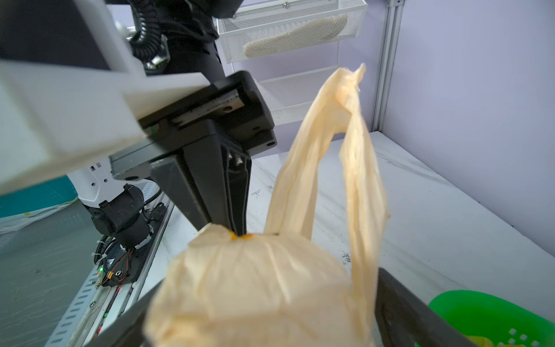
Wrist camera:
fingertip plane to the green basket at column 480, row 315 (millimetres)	52
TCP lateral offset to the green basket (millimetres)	217 to the right
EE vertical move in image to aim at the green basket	down
